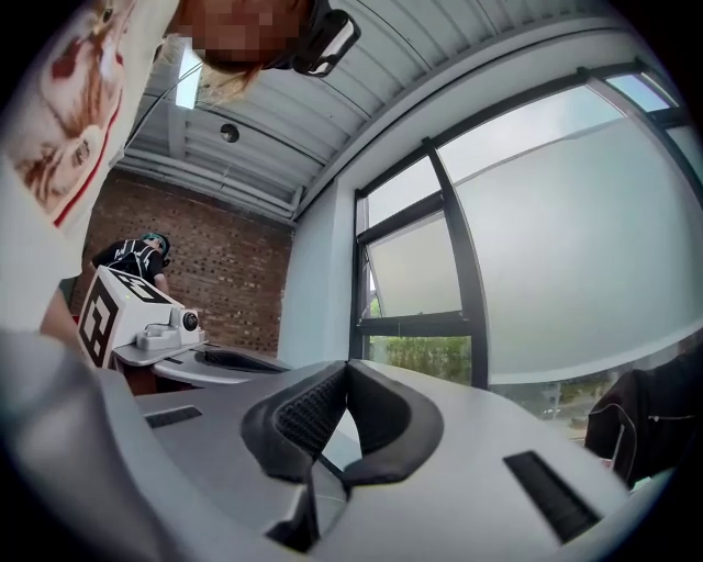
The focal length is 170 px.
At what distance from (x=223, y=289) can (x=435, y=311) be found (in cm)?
216.7

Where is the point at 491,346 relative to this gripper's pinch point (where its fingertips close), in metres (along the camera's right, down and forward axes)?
(0.722, 0.291, 0.585)

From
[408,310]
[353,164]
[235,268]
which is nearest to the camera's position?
[408,310]

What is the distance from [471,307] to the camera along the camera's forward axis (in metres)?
0.759

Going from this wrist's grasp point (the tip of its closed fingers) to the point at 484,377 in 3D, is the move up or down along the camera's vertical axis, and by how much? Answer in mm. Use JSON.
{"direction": "down", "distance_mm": 400}

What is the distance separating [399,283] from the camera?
49.79 inches

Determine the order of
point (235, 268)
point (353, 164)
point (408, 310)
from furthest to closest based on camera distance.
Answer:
point (235, 268), point (353, 164), point (408, 310)

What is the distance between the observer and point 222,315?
1587mm

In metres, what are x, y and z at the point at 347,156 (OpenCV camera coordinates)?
(-0.078, -1.307, 1.501)

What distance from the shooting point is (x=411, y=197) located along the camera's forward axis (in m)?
1.360

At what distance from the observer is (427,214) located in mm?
1150

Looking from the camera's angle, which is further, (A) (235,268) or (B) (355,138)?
(A) (235,268)

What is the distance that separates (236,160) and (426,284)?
2577mm

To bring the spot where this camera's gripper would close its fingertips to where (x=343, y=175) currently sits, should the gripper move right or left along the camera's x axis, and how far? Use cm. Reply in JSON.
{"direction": "left", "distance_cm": 12.0}

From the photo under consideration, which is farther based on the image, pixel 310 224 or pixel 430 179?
pixel 310 224

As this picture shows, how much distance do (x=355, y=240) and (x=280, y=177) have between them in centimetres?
140.7

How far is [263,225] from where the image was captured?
2.146 m

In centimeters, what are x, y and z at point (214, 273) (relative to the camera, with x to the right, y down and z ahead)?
(-165.2, -8.2, 161.2)

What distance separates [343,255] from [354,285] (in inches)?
11.97

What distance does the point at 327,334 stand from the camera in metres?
1.225

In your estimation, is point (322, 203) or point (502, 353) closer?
point (502, 353)

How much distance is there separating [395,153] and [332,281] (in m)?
1.348

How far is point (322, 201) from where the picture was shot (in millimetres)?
1922

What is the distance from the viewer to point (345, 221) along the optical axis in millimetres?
1649

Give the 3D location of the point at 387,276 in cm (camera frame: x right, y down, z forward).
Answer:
(26.9, -4.0, 137.2)

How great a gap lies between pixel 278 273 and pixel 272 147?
160.2cm

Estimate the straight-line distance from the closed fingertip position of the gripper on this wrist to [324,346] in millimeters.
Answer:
1180
